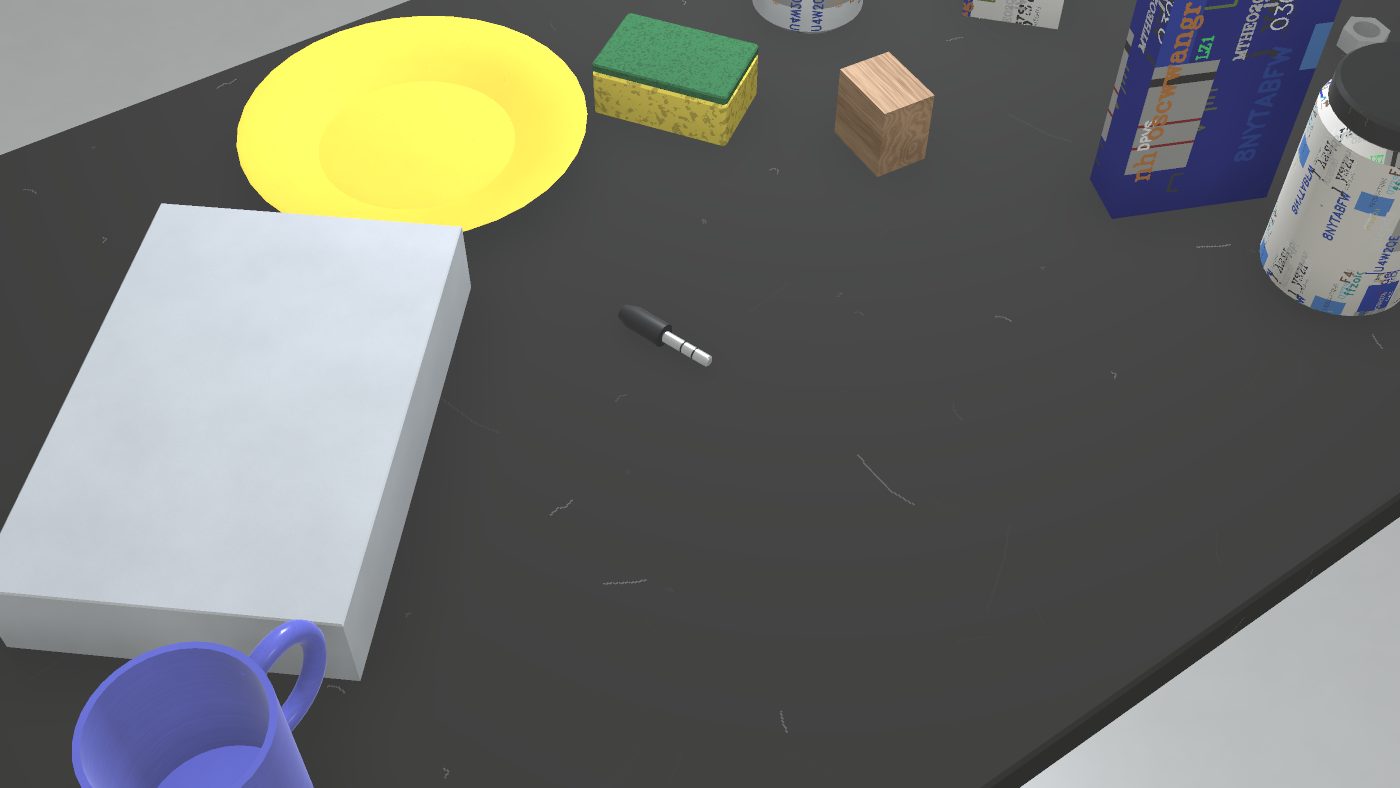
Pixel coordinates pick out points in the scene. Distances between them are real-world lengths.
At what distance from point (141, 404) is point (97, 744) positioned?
191mm

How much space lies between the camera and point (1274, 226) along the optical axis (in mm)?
830

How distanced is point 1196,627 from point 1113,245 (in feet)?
0.820

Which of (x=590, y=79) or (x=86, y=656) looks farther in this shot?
(x=590, y=79)

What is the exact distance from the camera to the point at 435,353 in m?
0.771

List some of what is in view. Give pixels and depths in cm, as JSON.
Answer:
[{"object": "box", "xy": [239, 439], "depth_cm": 71.2}, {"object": "sponge", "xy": [675, 78], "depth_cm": 90.0}]

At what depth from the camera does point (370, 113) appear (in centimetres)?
93.0

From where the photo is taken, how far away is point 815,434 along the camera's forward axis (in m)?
0.776

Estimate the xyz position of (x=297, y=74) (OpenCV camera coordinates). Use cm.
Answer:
(-24.4, -19.4, 93.3)

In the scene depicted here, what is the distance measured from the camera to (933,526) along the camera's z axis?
2.426 ft

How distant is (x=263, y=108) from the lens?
91.1 cm

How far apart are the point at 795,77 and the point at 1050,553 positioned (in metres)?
0.374

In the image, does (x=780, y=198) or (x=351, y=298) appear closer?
(x=351, y=298)

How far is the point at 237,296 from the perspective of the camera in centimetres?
77.1

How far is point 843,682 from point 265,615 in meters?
0.252

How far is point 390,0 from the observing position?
2.313 m

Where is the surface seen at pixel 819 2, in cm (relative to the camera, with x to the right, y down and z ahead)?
(7.5, -24.6, 96.6)

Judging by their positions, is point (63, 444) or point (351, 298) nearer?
point (63, 444)
